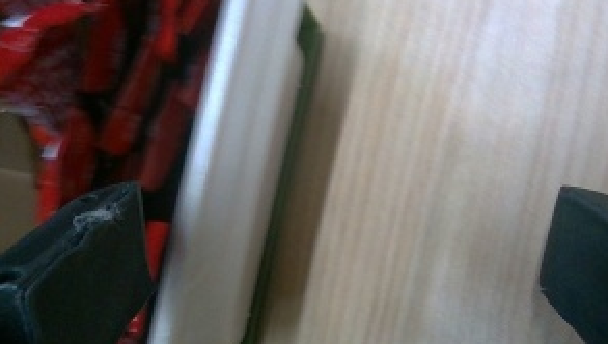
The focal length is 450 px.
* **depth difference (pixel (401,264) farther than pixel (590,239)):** 58 mm.
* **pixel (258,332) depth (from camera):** 177 mm.
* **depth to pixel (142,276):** 87 mm.
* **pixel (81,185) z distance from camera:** 90 mm.
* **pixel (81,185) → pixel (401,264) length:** 92 mm.
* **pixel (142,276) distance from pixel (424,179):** 86 mm.
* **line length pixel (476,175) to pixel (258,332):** 105 mm.
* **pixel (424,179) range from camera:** 137 mm.
